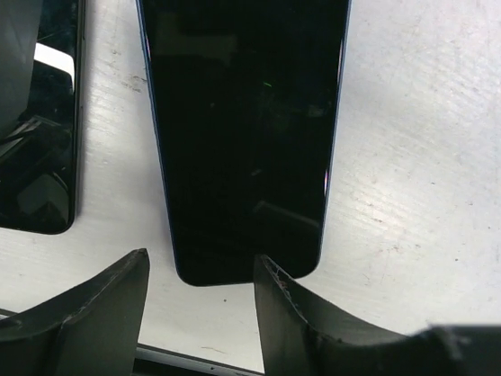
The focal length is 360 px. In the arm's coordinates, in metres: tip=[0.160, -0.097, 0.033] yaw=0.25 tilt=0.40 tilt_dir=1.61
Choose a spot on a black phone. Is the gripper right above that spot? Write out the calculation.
Black phone: pixel (244, 74)
Spot straight below the gripper: (197, 236)
Gap right in the image ≈ 0.019 m
Gap up in the image ≈ 0.070 m
Image right, in the arm's axes = (cos(yaw), sin(yaw)) = (cos(0.25), sin(0.25)) = (0.969, 0.247)
Image up, in the arm's axes = (-sin(yaw), cos(yaw)) = (-0.247, 0.969)
Move = gap right * image right + gap up * image up = 0.019 * (0.969, 0.247) + 0.070 * (-0.247, 0.969) = (0.001, 0.073) m
Target = tip + move = (0.160, -0.097) + (0.001, 0.073) = (0.161, -0.024) m
Length of the move = sqrt(0.001^2 + 0.073^2) = 0.073 m
Lined up (within 0.02 m)? 0.073 >= 0.02, so no
